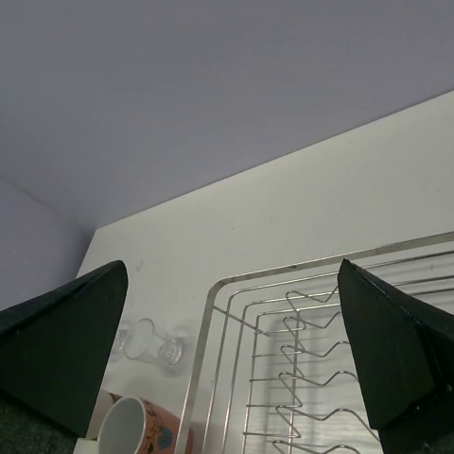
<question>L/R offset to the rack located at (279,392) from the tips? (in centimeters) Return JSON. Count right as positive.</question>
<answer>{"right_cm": 4.9}</answer>
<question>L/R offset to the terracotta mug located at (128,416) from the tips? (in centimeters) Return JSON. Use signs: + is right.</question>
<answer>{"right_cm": -14.4}</answer>
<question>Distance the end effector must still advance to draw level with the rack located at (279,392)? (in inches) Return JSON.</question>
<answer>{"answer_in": 2.2}</answer>
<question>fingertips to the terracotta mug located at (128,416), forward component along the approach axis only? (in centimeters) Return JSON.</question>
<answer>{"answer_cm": 3.2}</answer>
